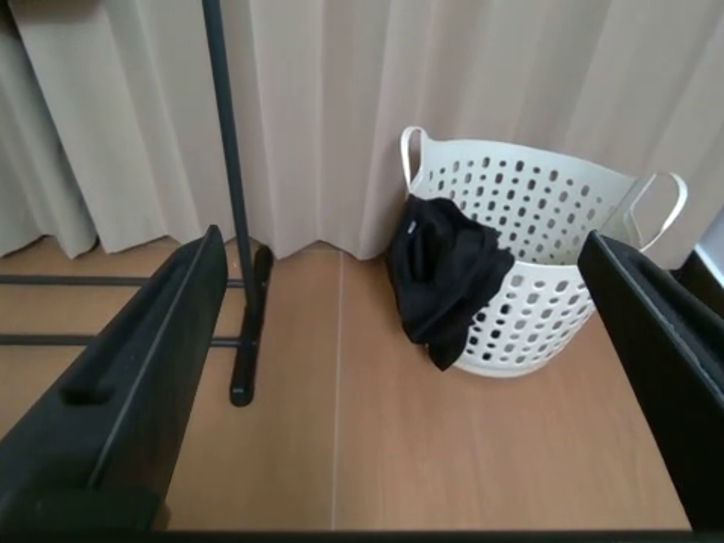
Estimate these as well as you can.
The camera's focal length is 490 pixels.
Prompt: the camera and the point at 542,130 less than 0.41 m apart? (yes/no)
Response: No

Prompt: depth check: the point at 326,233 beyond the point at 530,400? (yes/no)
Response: Yes

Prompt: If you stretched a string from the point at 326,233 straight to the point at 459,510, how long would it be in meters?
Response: Approximately 0.675 m

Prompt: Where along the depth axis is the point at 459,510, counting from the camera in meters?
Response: Approximately 0.790 m

